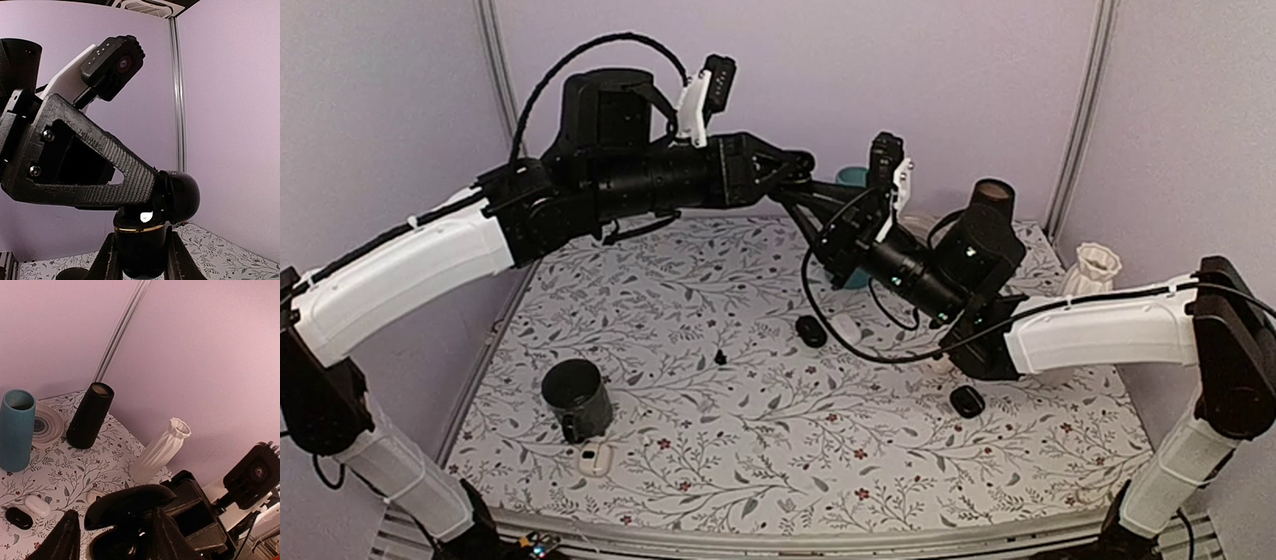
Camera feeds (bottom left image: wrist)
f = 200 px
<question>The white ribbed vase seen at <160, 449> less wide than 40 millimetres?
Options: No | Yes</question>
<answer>No</answer>
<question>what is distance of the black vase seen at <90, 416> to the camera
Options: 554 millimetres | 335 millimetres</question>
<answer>554 millimetres</answer>
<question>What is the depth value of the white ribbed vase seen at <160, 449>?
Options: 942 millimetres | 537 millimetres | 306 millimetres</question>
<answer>537 millimetres</answer>
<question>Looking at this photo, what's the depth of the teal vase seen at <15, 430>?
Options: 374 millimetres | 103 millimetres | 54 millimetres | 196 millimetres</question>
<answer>374 millimetres</answer>
